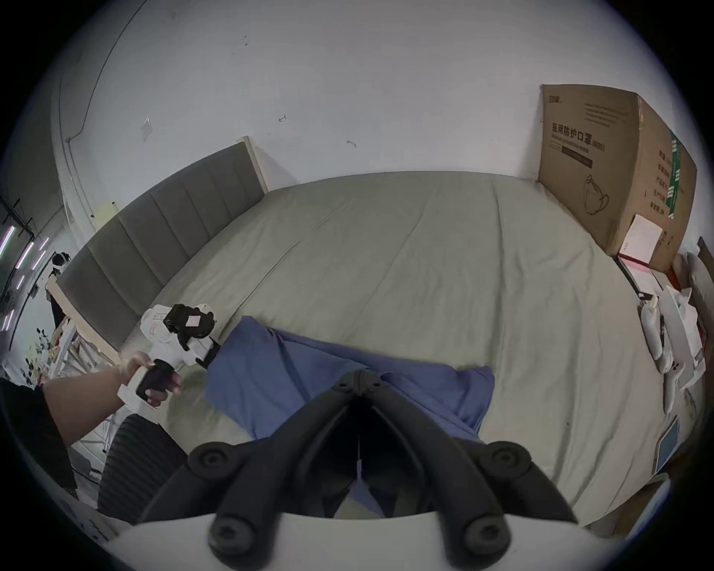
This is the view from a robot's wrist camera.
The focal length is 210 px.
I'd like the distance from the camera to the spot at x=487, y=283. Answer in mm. 329
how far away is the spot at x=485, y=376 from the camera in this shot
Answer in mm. 215
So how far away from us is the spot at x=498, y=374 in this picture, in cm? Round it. 22
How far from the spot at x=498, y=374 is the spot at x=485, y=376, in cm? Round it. 3
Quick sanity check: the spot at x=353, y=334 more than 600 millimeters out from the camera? No.
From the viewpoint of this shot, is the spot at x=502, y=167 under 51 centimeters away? No.
